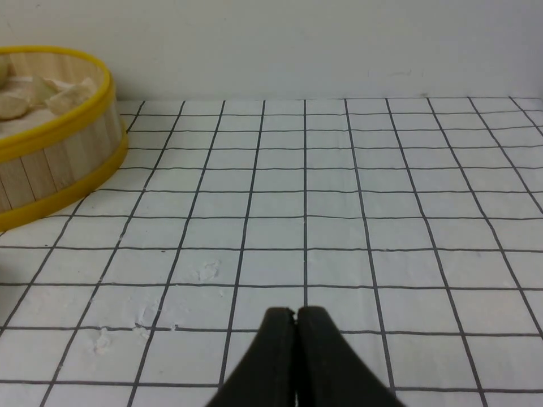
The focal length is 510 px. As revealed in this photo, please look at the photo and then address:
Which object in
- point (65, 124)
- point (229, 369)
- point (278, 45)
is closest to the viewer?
point (229, 369)

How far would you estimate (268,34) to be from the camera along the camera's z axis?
0.554 meters

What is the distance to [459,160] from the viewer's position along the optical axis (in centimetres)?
47.6

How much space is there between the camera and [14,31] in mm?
541

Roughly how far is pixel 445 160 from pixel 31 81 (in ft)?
1.366

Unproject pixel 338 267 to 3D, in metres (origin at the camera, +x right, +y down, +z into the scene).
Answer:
(0.047, 0.045, 0.356)

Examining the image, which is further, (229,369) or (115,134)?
(115,134)

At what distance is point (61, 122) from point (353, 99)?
13.09 inches

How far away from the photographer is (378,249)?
0.373 meters

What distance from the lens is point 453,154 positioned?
488 millimetres

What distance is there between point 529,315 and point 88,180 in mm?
349

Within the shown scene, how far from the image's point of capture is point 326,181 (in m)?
0.450

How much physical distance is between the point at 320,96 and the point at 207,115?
13.4cm

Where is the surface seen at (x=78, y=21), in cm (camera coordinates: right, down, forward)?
(-20.1, -19.0, 53.7)

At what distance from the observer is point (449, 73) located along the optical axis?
582mm

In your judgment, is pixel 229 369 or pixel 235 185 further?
pixel 235 185

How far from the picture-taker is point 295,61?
57.3cm

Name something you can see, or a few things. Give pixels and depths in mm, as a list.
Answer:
- basket (20, 169): 383 mm
